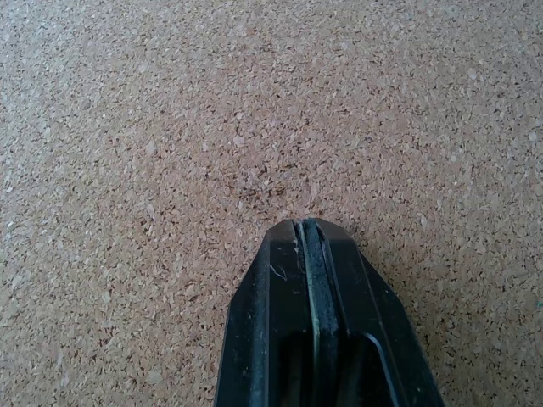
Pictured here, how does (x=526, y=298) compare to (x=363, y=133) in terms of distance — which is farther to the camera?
(x=363, y=133)

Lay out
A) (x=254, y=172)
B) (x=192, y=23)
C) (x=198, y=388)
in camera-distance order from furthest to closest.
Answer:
(x=192, y=23), (x=254, y=172), (x=198, y=388)

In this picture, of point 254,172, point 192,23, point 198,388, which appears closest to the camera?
point 198,388

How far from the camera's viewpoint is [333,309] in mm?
63

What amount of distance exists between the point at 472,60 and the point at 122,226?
139 millimetres

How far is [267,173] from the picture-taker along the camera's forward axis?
11.5 cm

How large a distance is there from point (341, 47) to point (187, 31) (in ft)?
0.214

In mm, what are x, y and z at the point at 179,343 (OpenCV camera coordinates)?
(-27, 41, 98)

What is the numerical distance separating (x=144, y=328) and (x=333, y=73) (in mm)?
110

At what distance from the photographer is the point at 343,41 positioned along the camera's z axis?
131 mm

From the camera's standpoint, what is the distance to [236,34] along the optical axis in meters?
0.138

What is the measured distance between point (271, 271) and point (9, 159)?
4.80 inches

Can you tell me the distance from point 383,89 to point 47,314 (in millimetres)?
137

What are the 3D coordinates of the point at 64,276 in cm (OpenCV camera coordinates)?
(-6.9, 2.4, 10.9)

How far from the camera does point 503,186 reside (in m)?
0.105

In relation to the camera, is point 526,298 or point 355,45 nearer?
point 526,298

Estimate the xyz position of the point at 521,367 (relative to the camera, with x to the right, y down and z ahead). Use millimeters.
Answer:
(67, 44, 88)

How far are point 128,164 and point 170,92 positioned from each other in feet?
0.110

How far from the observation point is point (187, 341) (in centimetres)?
9.8

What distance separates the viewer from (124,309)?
0.104m

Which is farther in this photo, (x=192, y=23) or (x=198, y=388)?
(x=192, y=23)

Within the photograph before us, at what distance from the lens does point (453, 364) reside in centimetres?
9.0

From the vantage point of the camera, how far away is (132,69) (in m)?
0.138
